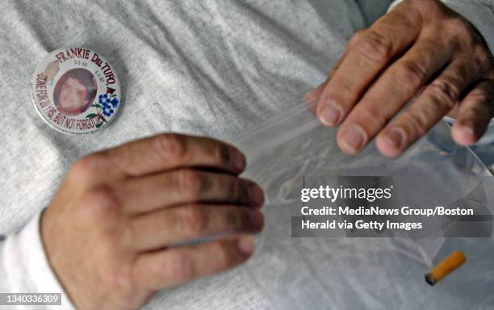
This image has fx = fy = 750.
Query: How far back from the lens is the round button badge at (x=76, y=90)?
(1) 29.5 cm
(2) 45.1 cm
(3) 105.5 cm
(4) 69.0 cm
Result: 2
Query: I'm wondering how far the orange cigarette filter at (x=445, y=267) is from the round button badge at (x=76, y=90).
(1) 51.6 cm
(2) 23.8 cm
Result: 2
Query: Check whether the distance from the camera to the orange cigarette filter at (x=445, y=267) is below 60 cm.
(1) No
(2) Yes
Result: 2
